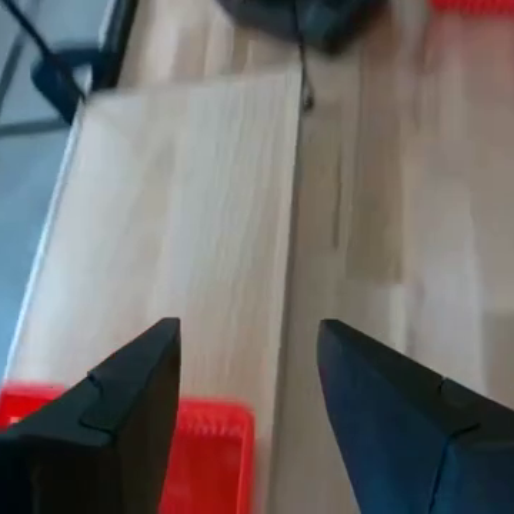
Operator: how far the red basket @ x=207, y=486 from gripper fingers
In inches, please.
Robot: approximately 7.5 in
